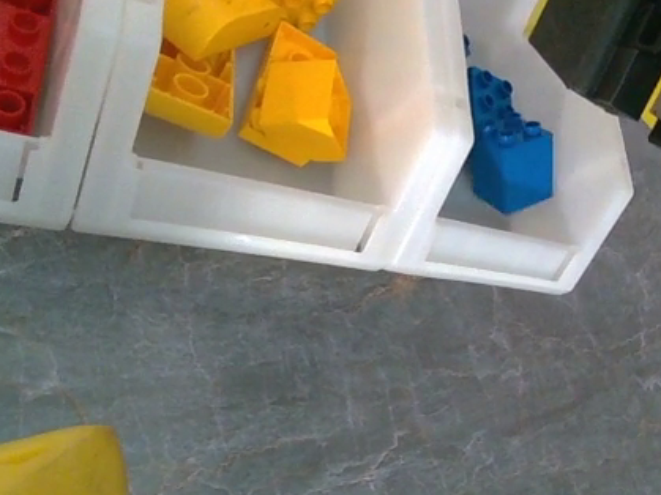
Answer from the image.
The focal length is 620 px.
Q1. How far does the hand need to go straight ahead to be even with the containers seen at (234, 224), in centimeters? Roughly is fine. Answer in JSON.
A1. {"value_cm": 13}

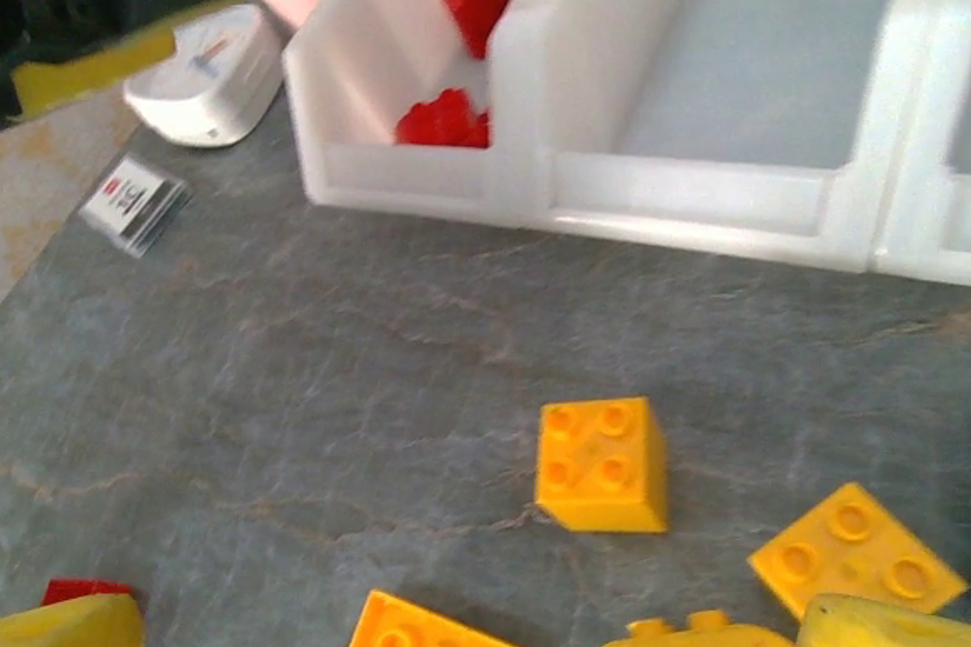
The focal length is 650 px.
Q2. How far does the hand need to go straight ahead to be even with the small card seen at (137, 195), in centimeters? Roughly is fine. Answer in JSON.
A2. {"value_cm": 37}

